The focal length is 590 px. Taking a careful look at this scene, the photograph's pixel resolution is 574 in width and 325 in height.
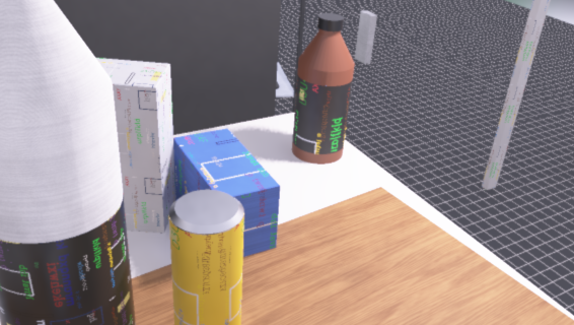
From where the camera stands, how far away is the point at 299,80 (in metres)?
0.72

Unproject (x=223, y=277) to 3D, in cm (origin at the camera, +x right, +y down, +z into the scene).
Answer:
(-4.6, 8.3, 42.6)

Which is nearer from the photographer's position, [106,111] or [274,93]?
[106,111]

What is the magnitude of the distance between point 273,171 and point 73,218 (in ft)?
1.32

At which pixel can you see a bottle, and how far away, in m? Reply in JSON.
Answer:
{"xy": [323, 94], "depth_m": 0.706}

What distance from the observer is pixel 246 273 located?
0.56 m

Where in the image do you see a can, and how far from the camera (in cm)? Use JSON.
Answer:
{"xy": [207, 273], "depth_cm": 41.9}

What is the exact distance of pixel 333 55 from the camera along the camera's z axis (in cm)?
69.2

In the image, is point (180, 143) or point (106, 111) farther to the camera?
point (180, 143)

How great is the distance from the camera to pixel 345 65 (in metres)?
0.70

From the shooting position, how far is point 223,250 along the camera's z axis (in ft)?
1.36

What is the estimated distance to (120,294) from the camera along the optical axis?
40.3 centimetres

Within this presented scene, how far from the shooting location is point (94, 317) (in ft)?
1.27

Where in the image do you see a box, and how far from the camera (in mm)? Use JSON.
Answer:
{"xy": [233, 177], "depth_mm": 568}

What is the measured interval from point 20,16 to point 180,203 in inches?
6.59

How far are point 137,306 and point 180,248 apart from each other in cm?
13.5

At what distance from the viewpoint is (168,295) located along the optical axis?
53.2cm

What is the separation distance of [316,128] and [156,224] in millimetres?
235

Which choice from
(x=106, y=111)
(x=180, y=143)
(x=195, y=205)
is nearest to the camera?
(x=106, y=111)

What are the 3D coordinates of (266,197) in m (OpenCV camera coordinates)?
(-0.020, 0.033, 0.559)
